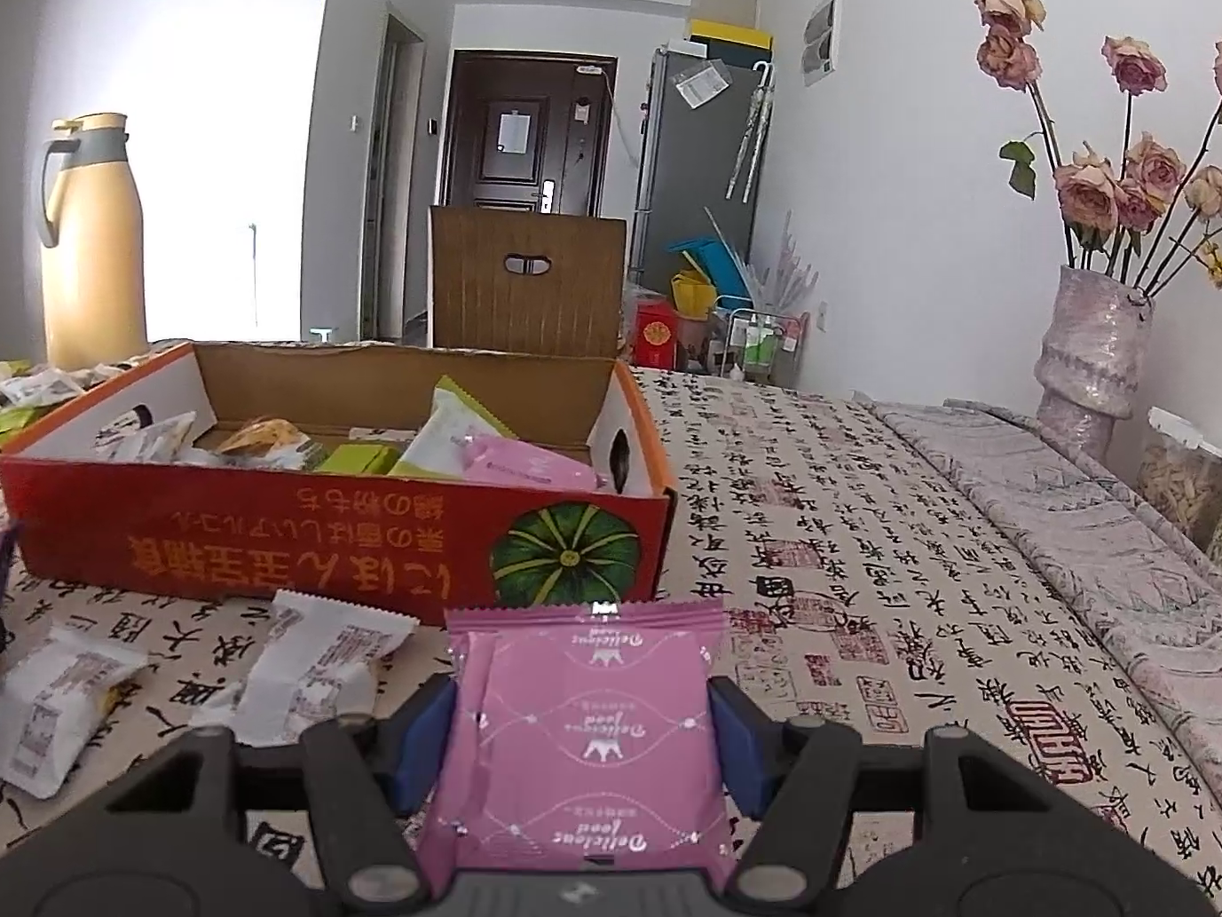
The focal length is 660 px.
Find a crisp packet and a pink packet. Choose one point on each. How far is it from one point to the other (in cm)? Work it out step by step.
Crisp packet: pixel (457, 416), depth: about 35.6 cm
Pink packet: pixel (497, 460), depth: about 30.9 cm
Difference in the image plane: about 4.1 cm
Depth difference = 35.6 - 30.9 = 4.7 cm
Straight-line distance = sqrt(difference in the image plane^2 + depth difference^2) = sqrt(4.1^2 + 4.7^2) = 6.2 cm
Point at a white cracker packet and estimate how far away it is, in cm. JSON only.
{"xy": [43, 708], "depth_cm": 17.4}
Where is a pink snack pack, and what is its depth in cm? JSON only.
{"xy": [580, 756], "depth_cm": 12.3}
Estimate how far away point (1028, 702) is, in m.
0.262
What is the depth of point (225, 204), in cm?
238.8
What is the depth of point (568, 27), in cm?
371.5
